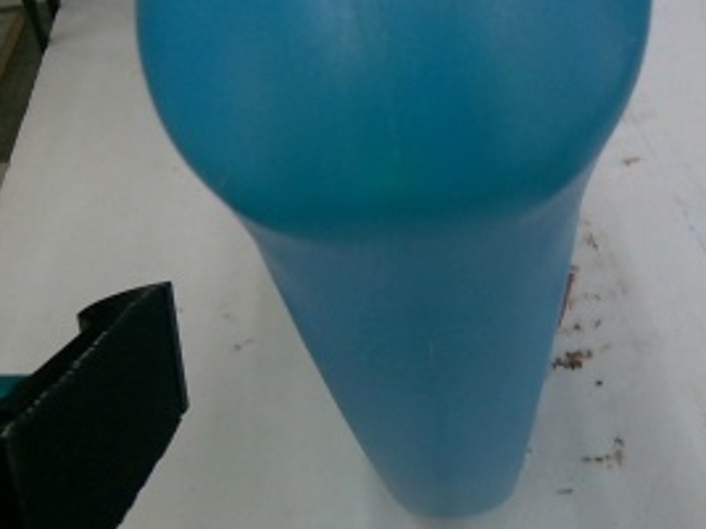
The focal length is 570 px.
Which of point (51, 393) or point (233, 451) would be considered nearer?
point (51, 393)

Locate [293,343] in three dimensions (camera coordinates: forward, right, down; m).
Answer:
(0.215, -0.022, 0.029)

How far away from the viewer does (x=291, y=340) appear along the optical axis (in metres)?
0.216

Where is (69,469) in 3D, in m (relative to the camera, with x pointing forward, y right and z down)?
(0.067, -0.032, 0.024)

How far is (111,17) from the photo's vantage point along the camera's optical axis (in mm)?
352

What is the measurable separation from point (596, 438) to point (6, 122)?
155.2 centimetres

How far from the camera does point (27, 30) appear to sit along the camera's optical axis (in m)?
1.588

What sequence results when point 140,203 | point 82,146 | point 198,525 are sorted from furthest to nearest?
point 82,146, point 140,203, point 198,525

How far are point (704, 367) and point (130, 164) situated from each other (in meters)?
0.258

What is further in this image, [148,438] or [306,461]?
[306,461]

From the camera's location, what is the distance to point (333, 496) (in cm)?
18.3

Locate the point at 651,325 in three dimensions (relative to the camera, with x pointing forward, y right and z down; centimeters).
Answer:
(19.4, 10.5, 2.1)

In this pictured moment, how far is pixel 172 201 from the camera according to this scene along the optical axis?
0.866ft

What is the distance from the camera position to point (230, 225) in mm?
251

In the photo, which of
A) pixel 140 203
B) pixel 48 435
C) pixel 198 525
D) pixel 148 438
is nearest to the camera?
pixel 48 435

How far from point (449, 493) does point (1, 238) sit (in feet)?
0.769

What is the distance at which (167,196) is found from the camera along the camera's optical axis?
0.872 ft

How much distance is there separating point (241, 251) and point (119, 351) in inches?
6.42

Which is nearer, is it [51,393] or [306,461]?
[51,393]

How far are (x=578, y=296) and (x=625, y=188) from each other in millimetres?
55

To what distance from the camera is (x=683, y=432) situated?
0.570 ft

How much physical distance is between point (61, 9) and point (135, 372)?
363 mm

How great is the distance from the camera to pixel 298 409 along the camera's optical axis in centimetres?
20.1
